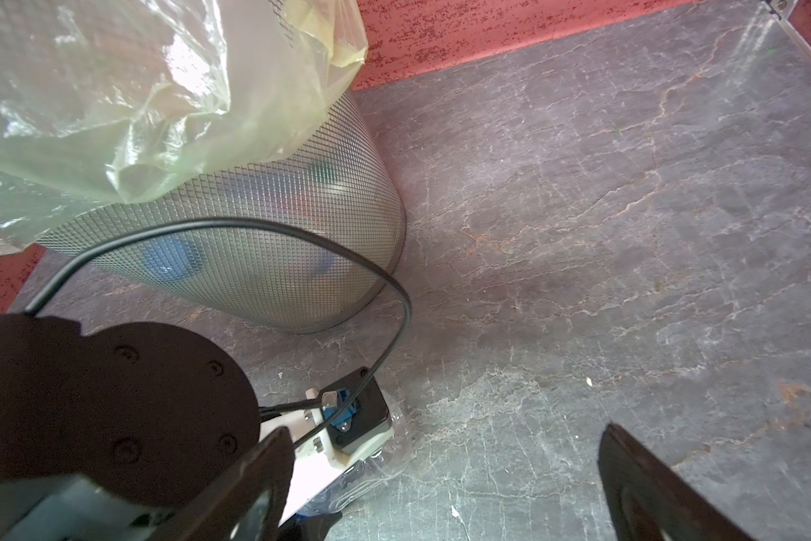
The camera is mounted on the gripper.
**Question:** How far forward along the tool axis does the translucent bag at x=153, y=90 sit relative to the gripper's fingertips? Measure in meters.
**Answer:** ~0.064 metres

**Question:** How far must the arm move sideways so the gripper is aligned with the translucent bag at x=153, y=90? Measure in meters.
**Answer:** left: 0.100 metres

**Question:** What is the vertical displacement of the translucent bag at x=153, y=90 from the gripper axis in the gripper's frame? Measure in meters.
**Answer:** up: 0.089 metres

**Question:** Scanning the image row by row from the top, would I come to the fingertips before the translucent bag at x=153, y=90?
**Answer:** no

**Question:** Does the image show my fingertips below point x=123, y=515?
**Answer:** no

